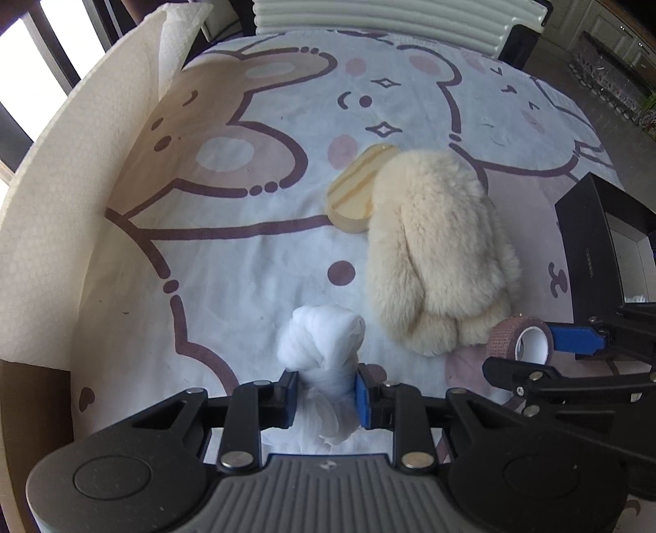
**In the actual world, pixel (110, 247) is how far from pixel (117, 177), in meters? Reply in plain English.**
In the real scene, pixel (110, 247) and pixel (117, 177) are separated by 0.096 m, point to point.

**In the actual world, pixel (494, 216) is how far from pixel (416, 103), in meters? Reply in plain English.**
In the real scene, pixel (494, 216) and pixel (416, 103) are separated by 0.208 m, point to point.

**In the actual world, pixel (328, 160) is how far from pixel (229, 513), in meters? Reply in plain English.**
In the real scene, pixel (328, 160) and pixel (229, 513) are separated by 0.284 m, point to point.

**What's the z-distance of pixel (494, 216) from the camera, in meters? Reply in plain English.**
Seen from the camera, pixel (494, 216) lies at a depth of 0.192 m.

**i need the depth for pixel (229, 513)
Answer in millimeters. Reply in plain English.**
From the viewpoint of this photo, pixel (229, 513) is 44 mm away.

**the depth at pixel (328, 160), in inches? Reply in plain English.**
Along the camera's viewing axis, pixel (328, 160) is 10.6 in out.

